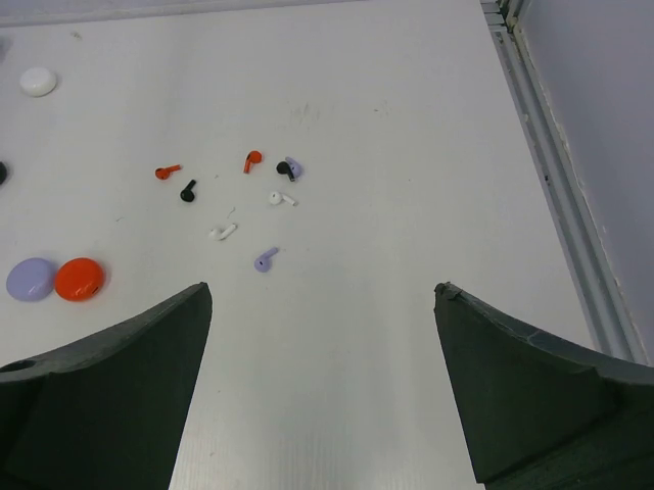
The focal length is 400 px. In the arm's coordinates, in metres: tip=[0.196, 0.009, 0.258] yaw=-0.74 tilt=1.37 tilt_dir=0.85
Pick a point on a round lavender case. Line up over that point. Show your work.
Round lavender case: at (31, 280)
Going straight down, the gripper lands at: (342, 387)
Offset right in the picture ≈ -0.333 m
Offset up in the picture ≈ 0.109 m
Picture right, in the arm's axes = (cos(yaw), sin(yaw)) = (cos(-0.74), sin(-0.74)) = (0.738, -0.674)
Picture up, in the arm's axes = (-sin(yaw), cos(yaw)) = (0.674, 0.738)
Move = offset right · picture right + offset up · picture up = -0.333 · (0.738, -0.674) + 0.109 · (0.674, 0.738) = (-0.172, 0.305) m
Goal = tip + move = (0.196, 0.009) + (-0.172, 0.305) = (0.024, 0.314) m
Length of the move = √((-0.172)² + 0.305²) = 0.350 m
Lined up already (within 0.02 m)? 0.350 ≥ 0.02, so no
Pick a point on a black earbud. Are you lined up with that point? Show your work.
Black earbud: at (187, 194)
Going straight down, the gripper lands at: (342, 387)
Offset right in the picture ≈ -0.181 m
Offset up in the picture ≈ 0.219 m
Picture right, in the arm's axes = (cos(yaw), sin(yaw)) = (cos(-0.74), sin(-0.74)) = (0.738, -0.674)
Picture up, in the arm's axes = (-sin(yaw), cos(yaw)) = (0.674, 0.738)
Move = offset right · picture right + offset up · picture up = -0.181 · (0.738, -0.674) + 0.219 · (0.674, 0.738) = (0.014, 0.284) m
Goal = tip + move = (0.196, 0.009) + (0.014, 0.284) = (0.210, 0.293) m
Length of the move = √(0.014² + 0.284²) = 0.284 m
Lined up (within 0.02 m)? 0.284 ≥ 0.02, so no
